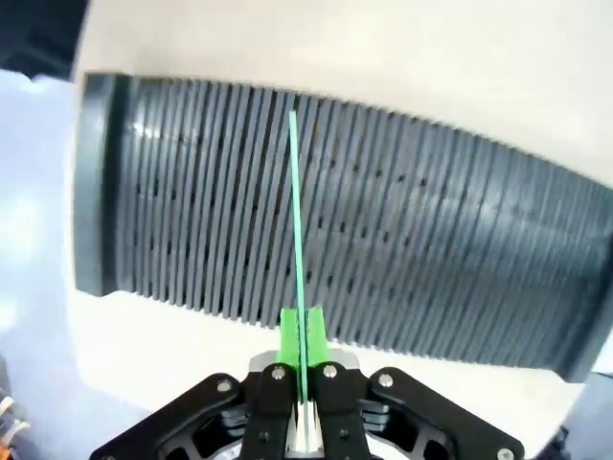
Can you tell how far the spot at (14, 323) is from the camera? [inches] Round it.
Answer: 57 inches from the camera.
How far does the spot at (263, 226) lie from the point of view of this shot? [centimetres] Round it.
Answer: Maybe 25 centimetres.
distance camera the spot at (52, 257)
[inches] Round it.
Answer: Estimated at 52 inches.
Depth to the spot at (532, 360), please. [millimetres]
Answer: Approximately 256 millimetres.
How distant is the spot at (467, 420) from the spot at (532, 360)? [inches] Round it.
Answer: I'd say 10 inches.
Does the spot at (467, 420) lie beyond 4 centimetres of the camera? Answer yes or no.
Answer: yes
